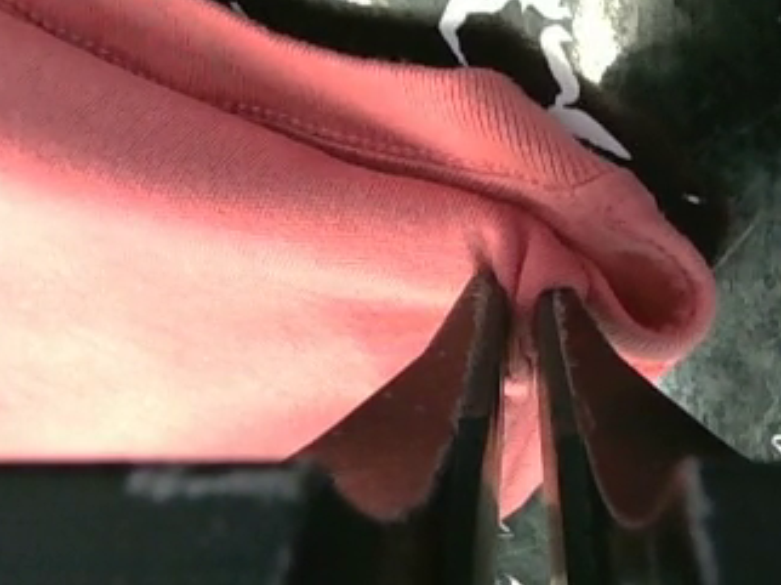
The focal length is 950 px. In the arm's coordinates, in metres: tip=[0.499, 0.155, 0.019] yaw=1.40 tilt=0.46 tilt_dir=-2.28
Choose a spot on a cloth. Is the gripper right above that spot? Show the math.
Cloth: pixel (71, 212)
Where the gripper would land: (545, 255)
Gap right in the image ~ -0.066 m
Gap up in the image ~ 0.013 m
Image right, in the arm's axes = (cos(yaw), sin(yaw)) = (cos(1.40), sin(1.40)) = (0.170, 0.985)
Image up, in the arm's axes = (-sin(yaw), cos(yaw)) = (-0.985, 0.170)
Move = gap right * image right + gap up * image up = -0.066 * (0.170, 0.985) + 0.013 * (-0.985, 0.170) = (-0.024, -0.063) m
Goal = tip + move = (0.499, 0.155) + (-0.024, -0.063) = (0.475, 0.092) m
Distance to move = sqrt((-0.024)**2 + (-0.063)**2) = 0.067 m
Lined up (within 0.02 m)? 0.067 >= 0.02, so no
